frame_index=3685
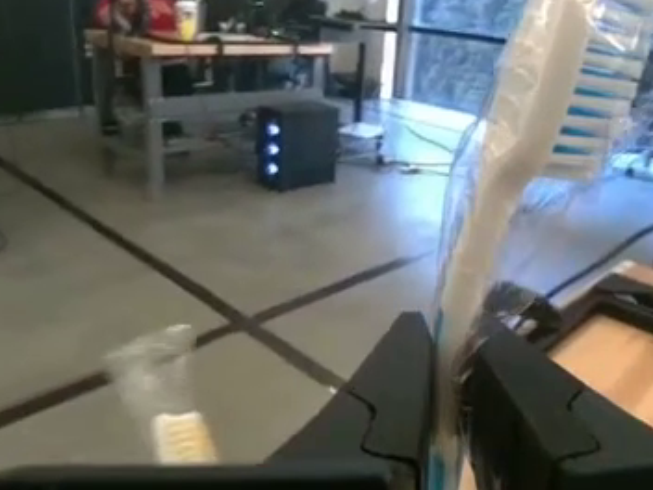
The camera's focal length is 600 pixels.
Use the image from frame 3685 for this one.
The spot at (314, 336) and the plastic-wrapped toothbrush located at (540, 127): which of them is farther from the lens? The spot at (314, 336) sits farther back.
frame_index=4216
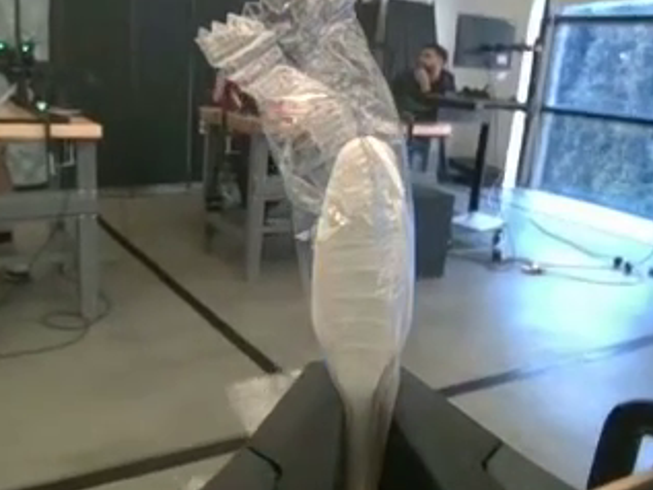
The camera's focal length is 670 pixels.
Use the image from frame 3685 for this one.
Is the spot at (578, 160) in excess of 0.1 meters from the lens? No
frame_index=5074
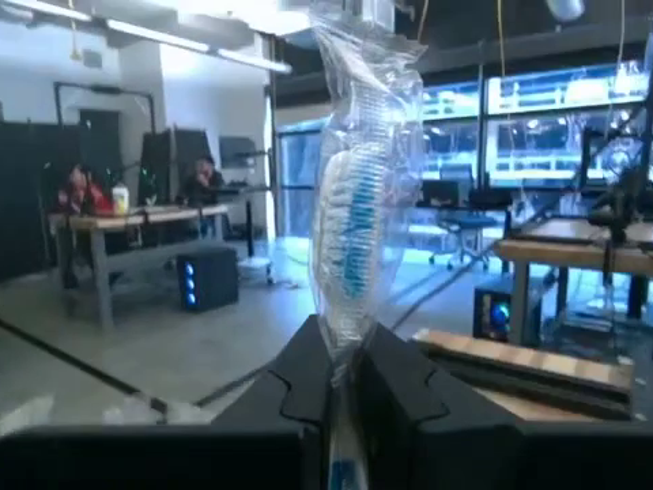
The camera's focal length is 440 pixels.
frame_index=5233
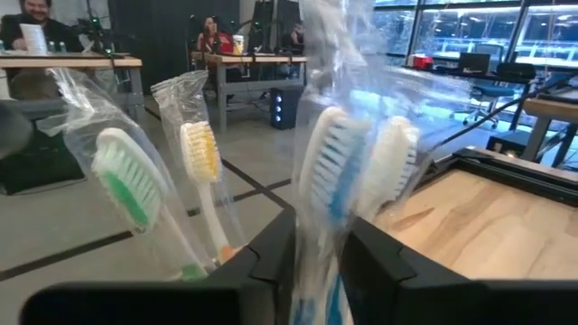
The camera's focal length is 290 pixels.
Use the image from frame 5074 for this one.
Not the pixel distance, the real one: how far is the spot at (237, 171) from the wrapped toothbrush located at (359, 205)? The distance is about 4.43 meters.
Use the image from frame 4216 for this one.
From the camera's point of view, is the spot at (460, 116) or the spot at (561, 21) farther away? The spot at (561, 21) is the more distant one.
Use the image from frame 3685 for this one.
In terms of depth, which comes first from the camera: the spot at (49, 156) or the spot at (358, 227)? the spot at (358, 227)
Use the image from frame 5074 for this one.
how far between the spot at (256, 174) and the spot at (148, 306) Around 1.75 meters.
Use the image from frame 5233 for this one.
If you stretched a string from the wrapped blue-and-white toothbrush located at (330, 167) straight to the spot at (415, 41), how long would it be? Close to 5.16 meters.
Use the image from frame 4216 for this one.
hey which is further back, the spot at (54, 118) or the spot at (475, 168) Farther: the spot at (475, 168)
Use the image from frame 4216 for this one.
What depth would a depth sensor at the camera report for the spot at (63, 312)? The camera is 2.94 meters from the spot at (63, 312).
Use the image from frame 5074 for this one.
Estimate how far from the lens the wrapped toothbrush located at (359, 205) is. Approximately 0.08 meters.
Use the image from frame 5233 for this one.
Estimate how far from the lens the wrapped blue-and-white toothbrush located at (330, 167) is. It's about 0.09 meters away.
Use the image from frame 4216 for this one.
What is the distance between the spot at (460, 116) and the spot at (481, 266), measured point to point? About 0.93 meters.
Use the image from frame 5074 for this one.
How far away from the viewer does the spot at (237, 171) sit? That's 4.36 meters.
